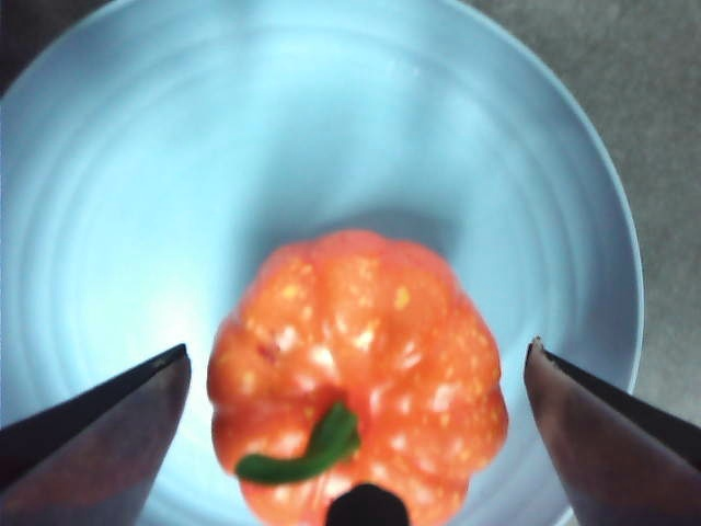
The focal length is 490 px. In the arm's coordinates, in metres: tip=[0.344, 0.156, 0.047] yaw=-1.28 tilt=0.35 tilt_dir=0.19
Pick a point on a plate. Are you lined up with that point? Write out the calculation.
Plate: pixel (183, 137)
Spot straight below the gripper: (358, 356)
Error right in the image ~ -0.056 m
Error up in the image ~ 0.064 m
Image right, in the arm's axes = (cos(yaw), sin(yaw)) = (cos(-1.28), sin(-1.28)) = (0.287, -0.958)
Image up, in the arm's axes = (-sin(yaw), cos(yaw)) = (0.958, 0.287)
Move = error right * image right + error up * image up = -0.056 * (0.287, -0.958) + 0.064 * (0.958, 0.287) = (0.045, 0.072) m
Target = tip + move = (0.344, 0.156) + (0.045, 0.072) = (0.389, 0.228) m
Distance to move = sqrt(0.045**2 + 0.072**2) = 0.085 m
Lined up (within 0.02 m)? 0.085 >= 0.02, so no
